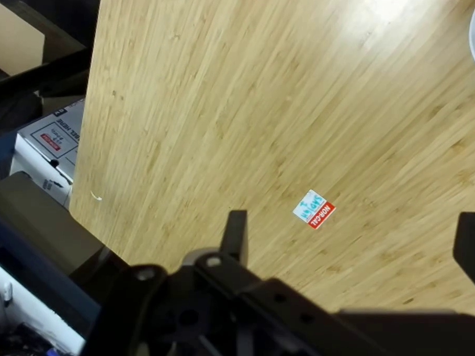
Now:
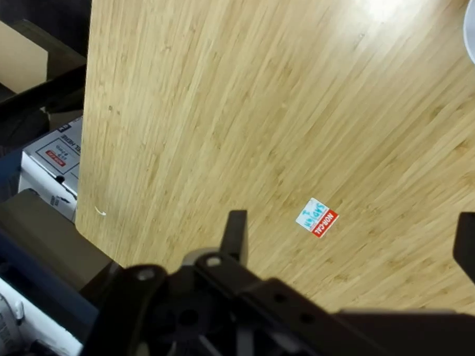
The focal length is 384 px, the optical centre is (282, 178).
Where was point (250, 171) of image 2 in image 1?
[251, 161]
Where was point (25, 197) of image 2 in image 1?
[17, 180]
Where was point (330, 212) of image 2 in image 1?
[327, 204]
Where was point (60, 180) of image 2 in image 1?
[54, 164]
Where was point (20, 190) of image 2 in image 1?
[12, 172]
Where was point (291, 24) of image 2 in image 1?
[301, 19]
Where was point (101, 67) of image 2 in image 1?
[108, 52]
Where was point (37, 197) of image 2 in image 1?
[29, 181]
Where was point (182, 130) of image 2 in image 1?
[186, 118]
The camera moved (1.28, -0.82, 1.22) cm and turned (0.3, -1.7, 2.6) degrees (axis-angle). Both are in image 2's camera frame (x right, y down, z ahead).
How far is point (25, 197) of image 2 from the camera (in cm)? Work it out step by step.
Same point in image 1: (17, 180)
Lens distortion: small
With the camera's turn undone = (17, 180) rotated by (-0.3, 1.7, -2.6) degrees = (34, 193)
Parallax in x = 34 − 25 = 9 px, too small to triangulate
Depth ≈ 93.2 cm
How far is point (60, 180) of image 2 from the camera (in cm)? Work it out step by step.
Same point in image 1: (54, 164)
Lens distortion: small
With the camera's turn undone = (54, 164) rotated by (-0.3, 1.7, -2.6) degrees = (69, 176)
Parallax in x = 69 − 60 = 9 px, too small to triangulate
Depth ≈ 87.8 cm
